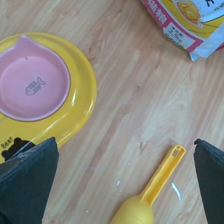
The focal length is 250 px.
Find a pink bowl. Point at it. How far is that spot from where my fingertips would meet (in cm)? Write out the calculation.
Where the fingertips would meet: pixel (125, 143), depth ≈ 14.9 cm
Pink bowl: pixel (26, 84), depth ≈ 42.2 cm
Ahead = object depth − fingertip depth = 42.2 − 14.9 = 27.3 cm
Right of the fingertips ≈ -17.1 cm
Down from the fingertips ≈ -6.9 cm
Total distance = √(ahead² + right² + down²) = √(27.3² + (-17.1)² + (-6.9)²) = 32.9 cm
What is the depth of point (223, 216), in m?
0.105
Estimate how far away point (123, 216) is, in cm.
40.6
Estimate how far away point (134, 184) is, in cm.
44.3
